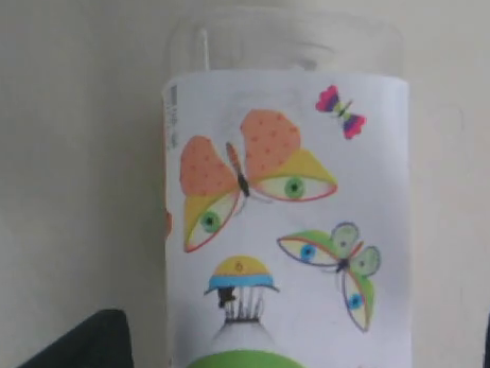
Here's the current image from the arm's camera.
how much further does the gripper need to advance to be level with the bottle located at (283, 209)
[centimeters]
0.5 centimeters
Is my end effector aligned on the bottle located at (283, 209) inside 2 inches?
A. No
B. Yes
B.
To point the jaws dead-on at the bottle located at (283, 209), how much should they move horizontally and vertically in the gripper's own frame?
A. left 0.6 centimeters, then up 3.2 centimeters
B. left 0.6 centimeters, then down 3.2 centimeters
A.
